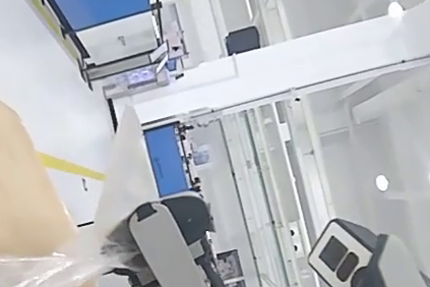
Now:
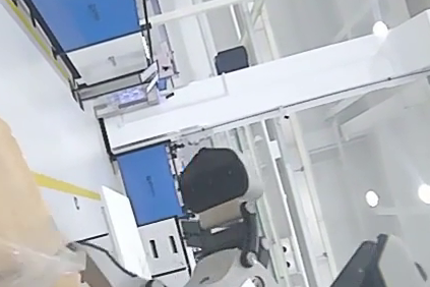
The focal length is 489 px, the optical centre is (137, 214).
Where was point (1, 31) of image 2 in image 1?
[9, 9]
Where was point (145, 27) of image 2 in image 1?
[156, 6]
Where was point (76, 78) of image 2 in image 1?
[85, 58]
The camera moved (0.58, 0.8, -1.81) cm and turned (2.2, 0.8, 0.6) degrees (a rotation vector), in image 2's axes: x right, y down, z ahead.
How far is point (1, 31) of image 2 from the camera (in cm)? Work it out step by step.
In image 1: (9, 9)
Lens distortion: small
Corrected for the turn = (9, 9) rotated by (-2.2, -0.8, -0.6) degrees = (2, 31)
Shift in x = 2 − 1 = 1 px, too small to triangulate
Depth ≈ 325.6 cm
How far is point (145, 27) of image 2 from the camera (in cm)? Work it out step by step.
In image 1: (156, 6)
Lens distortion: small
Corrected for the turn = (156, 6) rotated by (-2.2, -0.8, -0.6) degrees = (147, 28)
Shift in x = 147 − 145 = 2 px, too small to triangulate
Depth ≈ 463.8 cm
